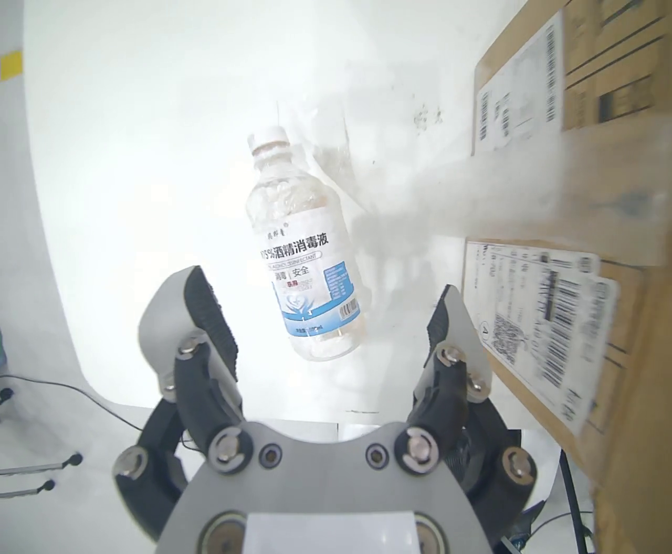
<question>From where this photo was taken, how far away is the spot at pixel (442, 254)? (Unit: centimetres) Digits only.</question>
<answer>23.0</answer>
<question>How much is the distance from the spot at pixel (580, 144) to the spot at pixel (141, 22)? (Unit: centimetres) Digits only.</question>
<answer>34.6</answer>
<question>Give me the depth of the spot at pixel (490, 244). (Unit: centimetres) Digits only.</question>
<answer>17.7</answer>
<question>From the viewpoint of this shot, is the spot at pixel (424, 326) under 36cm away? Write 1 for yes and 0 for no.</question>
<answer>1</answer>
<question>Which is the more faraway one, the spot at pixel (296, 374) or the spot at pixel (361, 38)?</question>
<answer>spot at pixel (296, 374)</answer>
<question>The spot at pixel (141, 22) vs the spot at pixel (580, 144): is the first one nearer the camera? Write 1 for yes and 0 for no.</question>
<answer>0</answer>
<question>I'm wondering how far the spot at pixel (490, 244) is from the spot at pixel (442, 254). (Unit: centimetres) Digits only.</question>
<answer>5.5</answer>
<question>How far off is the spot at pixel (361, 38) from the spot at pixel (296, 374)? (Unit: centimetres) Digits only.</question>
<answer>31.9</answer>
